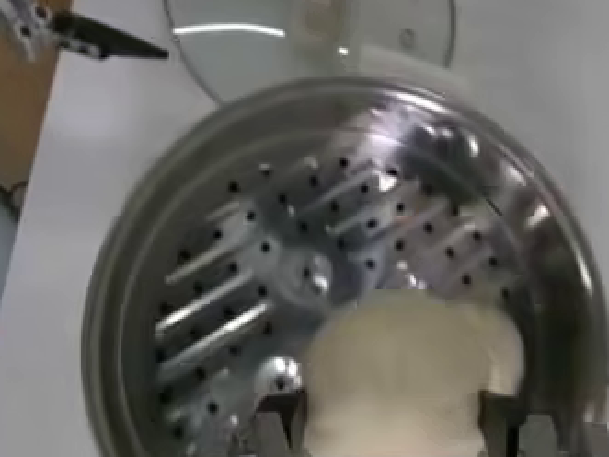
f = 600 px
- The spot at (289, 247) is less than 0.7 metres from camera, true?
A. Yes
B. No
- A. Yes
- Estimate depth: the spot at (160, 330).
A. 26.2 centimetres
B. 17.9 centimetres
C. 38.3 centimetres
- C. 38.3 centimetres
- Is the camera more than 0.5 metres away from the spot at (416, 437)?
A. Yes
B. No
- B. No
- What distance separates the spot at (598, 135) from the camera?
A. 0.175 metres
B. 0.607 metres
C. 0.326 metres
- B. 0.607 metres
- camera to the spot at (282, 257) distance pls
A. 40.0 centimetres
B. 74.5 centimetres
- A. 40.0 centimetres
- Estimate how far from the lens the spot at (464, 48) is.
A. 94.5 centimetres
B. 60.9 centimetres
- B. 60.9 centimetres
